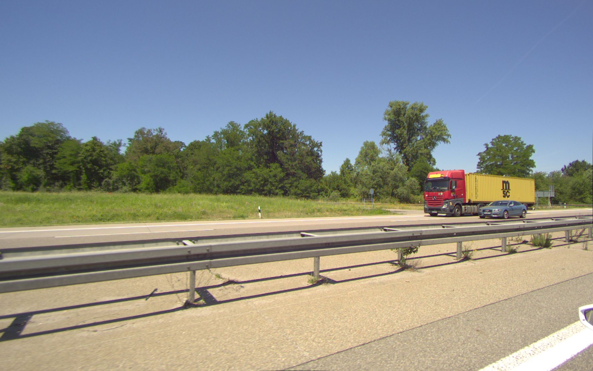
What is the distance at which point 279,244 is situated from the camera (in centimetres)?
427

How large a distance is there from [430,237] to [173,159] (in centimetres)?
8111

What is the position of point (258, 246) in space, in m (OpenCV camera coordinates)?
(-0.55, 0.77, 4.14)

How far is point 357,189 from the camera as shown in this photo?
239ft

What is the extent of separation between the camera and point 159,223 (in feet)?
53.8

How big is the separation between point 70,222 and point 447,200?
27712 millimetres

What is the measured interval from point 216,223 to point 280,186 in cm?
5983

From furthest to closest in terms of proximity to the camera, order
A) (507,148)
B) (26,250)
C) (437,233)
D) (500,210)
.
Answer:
(507,148) > (500,210) > (26,250) > (437,233)

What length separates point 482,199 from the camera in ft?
93.4

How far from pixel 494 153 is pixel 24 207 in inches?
3630

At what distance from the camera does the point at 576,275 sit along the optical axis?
5.57 meters

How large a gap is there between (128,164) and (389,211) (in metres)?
69.8

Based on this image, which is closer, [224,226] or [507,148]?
[224,226]

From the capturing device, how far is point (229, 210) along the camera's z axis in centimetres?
2738

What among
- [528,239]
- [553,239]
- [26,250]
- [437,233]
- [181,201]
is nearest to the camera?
[437,233]

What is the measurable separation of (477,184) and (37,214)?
3493 centimetres

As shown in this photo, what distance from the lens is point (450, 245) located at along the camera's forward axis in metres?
8.62

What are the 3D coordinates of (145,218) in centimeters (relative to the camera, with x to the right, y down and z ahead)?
(-987, 191, 1964)

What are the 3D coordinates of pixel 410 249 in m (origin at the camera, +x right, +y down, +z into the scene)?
(2.16, 1.13, 5.86)

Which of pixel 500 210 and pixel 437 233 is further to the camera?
pixel 500 210

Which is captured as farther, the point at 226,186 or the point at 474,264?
the point at 226,186

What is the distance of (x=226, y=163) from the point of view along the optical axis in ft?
254

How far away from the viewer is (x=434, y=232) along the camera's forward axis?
619 centimetres
